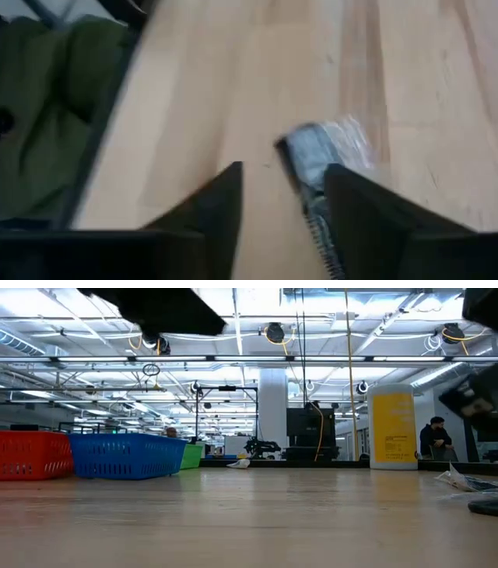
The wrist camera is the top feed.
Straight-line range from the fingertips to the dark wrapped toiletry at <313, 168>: 1.4 in.
